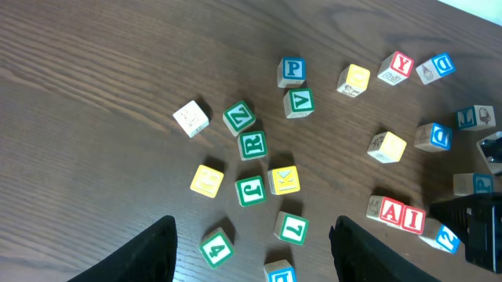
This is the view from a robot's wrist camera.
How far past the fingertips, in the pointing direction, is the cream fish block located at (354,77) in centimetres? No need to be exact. roughly 27 cm
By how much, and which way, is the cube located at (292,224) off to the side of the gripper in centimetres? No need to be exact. right: 5 cm
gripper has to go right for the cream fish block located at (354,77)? yes
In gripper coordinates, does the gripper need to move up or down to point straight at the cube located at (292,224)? down
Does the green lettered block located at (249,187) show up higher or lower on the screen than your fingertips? higher
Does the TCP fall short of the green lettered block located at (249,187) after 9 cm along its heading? yes
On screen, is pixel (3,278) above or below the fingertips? below
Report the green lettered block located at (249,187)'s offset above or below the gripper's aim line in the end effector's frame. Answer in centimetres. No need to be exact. down: 10 cm
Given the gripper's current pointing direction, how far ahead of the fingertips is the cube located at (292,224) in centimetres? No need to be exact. roughly 15 cm
